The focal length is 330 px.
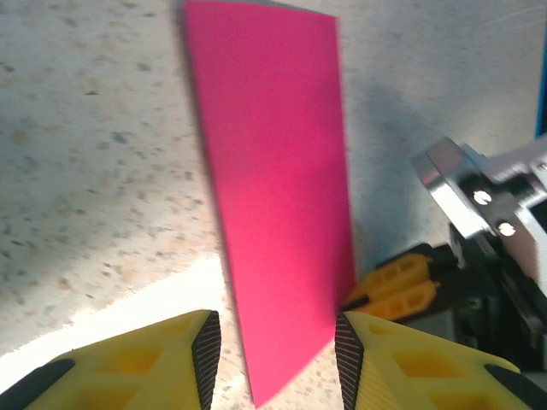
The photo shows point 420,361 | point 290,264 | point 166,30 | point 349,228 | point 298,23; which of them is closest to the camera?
point 420,361

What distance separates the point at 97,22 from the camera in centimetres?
10.5

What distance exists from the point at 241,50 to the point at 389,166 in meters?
0.14

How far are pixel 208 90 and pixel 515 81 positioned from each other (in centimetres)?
42.1

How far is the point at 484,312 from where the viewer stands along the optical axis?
163mm

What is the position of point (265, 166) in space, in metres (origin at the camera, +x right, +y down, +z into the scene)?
(-0.004, -0.018, 0.158)

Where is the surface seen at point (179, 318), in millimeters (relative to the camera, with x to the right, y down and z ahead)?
(-23, 28, 82)

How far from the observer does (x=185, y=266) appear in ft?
0.45

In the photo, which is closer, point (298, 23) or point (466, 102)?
point (298, 23)

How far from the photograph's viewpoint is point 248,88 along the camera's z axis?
0.478 ft

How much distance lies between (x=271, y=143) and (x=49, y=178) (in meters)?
0.09

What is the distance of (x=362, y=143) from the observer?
0.21m

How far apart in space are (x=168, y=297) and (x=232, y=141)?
0.231 ft

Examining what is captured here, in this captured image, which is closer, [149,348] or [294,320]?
[149,348]

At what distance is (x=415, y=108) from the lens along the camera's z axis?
0.805 feet

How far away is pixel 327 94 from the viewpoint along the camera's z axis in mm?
180

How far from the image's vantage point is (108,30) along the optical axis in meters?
0.11

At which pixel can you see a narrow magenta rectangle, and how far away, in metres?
(273, 189), 0.164 metres
